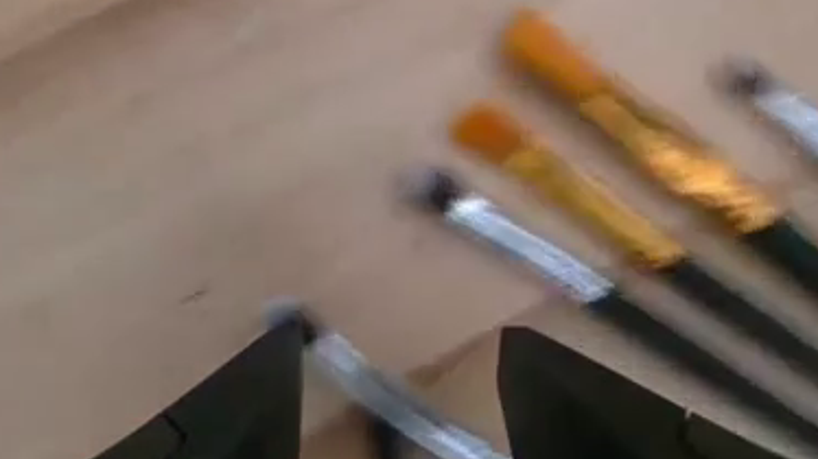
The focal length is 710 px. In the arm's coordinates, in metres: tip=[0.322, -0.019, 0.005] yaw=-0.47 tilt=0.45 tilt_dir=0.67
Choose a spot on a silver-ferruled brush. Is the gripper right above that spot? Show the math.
Silver-ferruled brush: at (405, 414)
Where the gripper would land: (374, 351)
Offset right in the image: about 0.006 m
Offset up in the image: about -0.012 m
Image right, in the arm's axes = (cos(yaw), sin(yaw)) = (cos(-0.47), sin(-0.47)) = (0.892, -0.453)
Image up, in the arm's axes = (-sin(yaw), cos(yaw)) = (0.453, 0.892)
Move = offset right * image right + offset up * image up = 0.006 * (0.892, -0.453) + (-0.012) * (0.453, 0.892) = (0.000, -0.013) m
Target = tip + move = (0.322, -0.019) + (0.000, -0.013) = (0.322, -0.032) m
Length of the move = sqrt(0.000^2 + (-0.013)^2) = 0.013 m
Lined up (within 0.02 m)? 0.013 < 0.02, so yes
